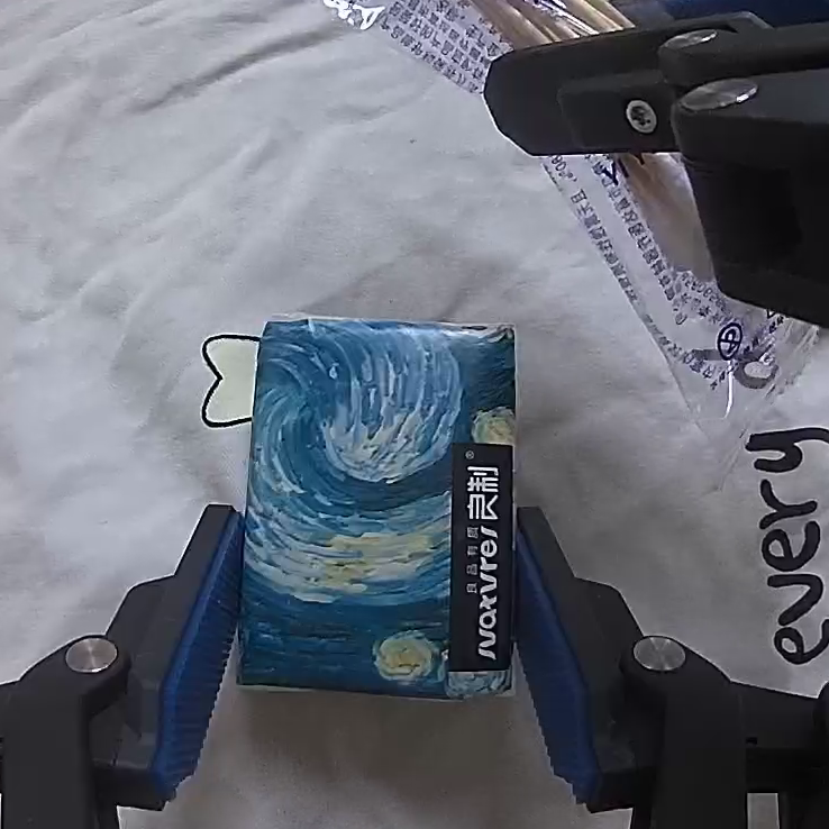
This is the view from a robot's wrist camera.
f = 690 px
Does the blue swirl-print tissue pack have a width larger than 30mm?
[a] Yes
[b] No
[a] Yes
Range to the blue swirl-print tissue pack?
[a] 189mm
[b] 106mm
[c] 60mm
[b] 106mm
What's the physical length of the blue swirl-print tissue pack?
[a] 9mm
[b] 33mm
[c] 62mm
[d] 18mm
[c] 62mm
